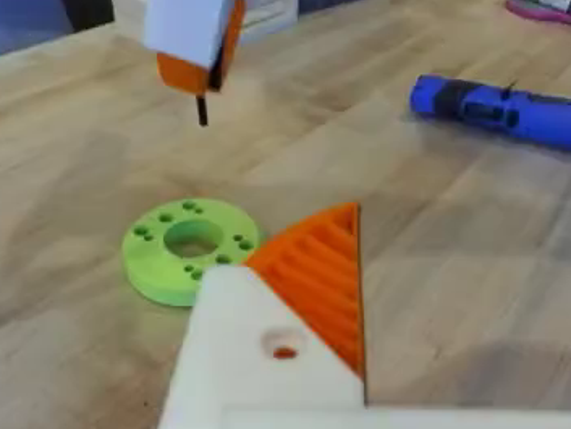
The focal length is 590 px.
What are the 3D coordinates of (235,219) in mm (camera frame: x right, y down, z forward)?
(-33, 3, 411)

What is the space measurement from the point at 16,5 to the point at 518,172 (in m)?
1.434

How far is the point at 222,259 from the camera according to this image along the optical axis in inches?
15.22

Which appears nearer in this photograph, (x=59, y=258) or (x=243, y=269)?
(x=243, y=269)

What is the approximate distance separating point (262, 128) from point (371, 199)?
0.443 feet

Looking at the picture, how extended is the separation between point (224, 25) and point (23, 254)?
0.227 metres

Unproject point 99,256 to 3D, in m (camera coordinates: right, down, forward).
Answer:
(-0.121, 0.028, 0.408)

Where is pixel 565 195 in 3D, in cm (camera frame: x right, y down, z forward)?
(23.8, -1.6, 47.6)

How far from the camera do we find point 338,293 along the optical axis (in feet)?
0.516

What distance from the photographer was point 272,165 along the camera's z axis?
1.630 feet

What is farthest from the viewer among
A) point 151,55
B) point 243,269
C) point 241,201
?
point 151,55

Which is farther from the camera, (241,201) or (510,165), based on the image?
(510,165)

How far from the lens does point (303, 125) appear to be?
55.0 centimetres

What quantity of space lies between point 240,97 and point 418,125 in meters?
0.176

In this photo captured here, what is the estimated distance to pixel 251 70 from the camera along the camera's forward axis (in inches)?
24.90

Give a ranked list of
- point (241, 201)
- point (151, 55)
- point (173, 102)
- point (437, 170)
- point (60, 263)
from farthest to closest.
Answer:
point (151, 55)
point (173, 102)
point (437, 170)
point (241, 201)
point (60, 263)

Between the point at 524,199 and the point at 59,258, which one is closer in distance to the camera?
the point at 59,258

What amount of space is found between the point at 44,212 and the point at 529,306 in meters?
0.344

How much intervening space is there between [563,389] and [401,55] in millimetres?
457

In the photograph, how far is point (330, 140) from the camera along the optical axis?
0.532 meters

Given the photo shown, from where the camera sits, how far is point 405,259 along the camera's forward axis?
1.347 feet

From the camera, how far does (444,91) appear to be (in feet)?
1.795

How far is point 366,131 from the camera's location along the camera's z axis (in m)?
0.544
